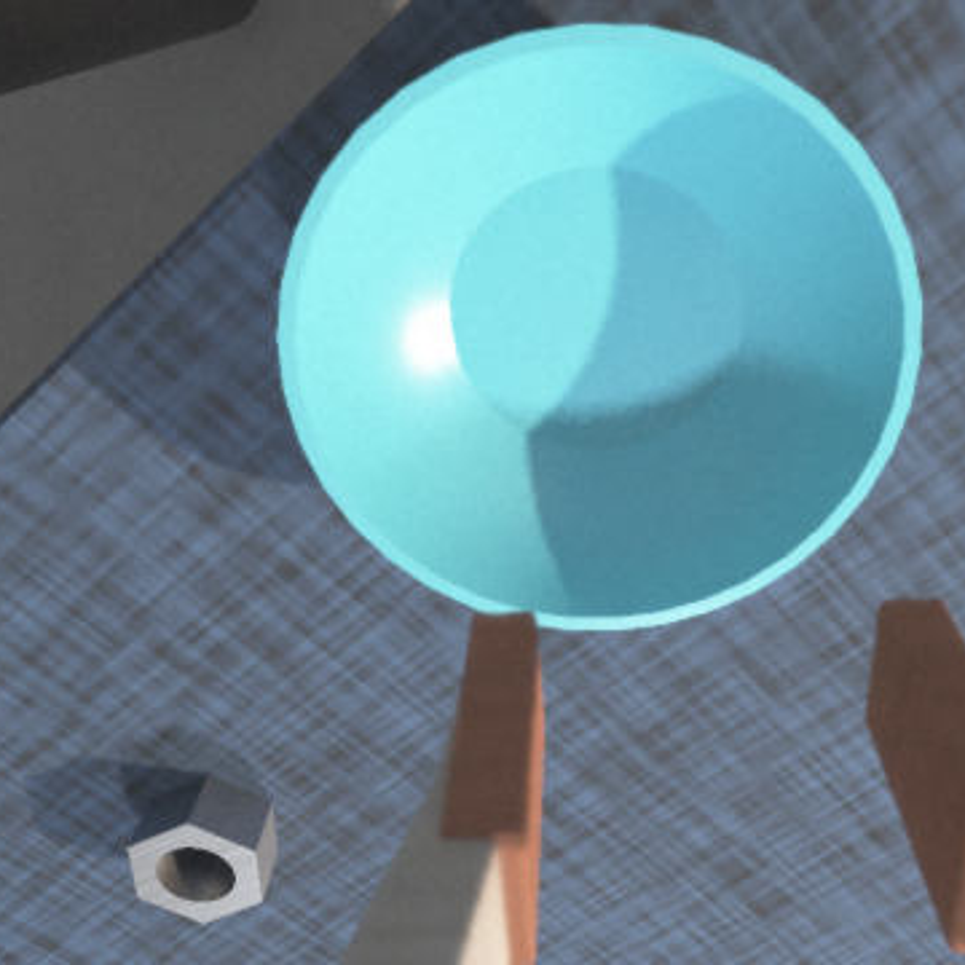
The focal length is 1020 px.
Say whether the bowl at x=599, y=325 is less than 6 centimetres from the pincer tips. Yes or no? no
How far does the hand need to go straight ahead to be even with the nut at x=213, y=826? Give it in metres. 0.093 metres more.
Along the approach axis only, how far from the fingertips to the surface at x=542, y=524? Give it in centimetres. Around 9.3 centimetres forward.
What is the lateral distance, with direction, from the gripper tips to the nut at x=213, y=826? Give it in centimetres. I'd say 10.7 centimetres to the left.
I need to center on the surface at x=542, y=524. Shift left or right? Confirmed: left.
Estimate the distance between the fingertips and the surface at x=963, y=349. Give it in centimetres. That's about 12.8 centimetres.
